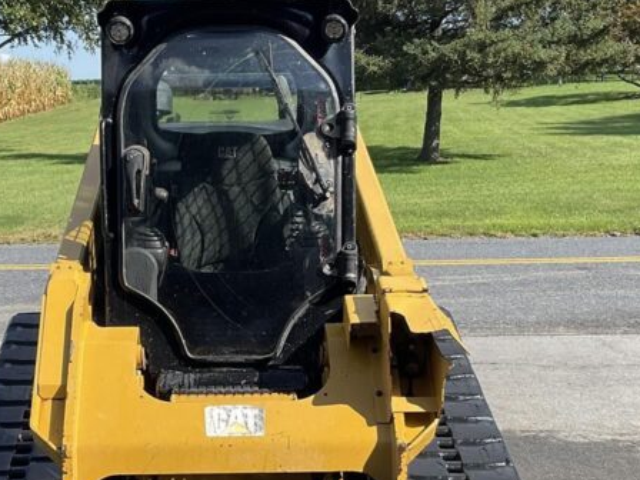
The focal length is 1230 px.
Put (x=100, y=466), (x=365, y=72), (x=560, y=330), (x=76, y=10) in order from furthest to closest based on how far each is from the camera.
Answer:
(x=76, y=10), (x=365, y=72), (x=560, y=330), (x=100, y=466)

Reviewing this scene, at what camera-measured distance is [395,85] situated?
23.5 metres

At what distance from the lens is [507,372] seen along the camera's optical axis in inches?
361

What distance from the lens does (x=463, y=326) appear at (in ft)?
35.4

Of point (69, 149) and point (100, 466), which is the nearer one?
point (100, 466)

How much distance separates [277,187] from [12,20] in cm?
2950

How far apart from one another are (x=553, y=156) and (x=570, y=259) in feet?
47.1

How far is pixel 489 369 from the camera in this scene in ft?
30.2

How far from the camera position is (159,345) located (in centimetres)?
479

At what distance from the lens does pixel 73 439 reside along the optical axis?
13.4 feet

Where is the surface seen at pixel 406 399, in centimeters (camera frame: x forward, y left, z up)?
(432, -30, -56)

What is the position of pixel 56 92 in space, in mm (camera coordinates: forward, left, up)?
(56448, 12062, 6740)

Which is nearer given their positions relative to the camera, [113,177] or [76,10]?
[113,177]

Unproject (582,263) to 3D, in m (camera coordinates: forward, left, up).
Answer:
(13.95, -2.90, -0.28)

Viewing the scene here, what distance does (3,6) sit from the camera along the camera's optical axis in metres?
32.5

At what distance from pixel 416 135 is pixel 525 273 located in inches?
812

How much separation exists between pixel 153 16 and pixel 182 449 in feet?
5.68

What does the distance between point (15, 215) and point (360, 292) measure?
15.1m

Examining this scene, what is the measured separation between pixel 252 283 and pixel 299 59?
0.87 meters

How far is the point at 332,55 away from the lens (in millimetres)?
4879

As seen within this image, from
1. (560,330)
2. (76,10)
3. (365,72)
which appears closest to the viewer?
(560,330)

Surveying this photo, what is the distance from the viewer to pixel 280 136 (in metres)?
4.79

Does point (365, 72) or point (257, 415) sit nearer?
point (257, 415)
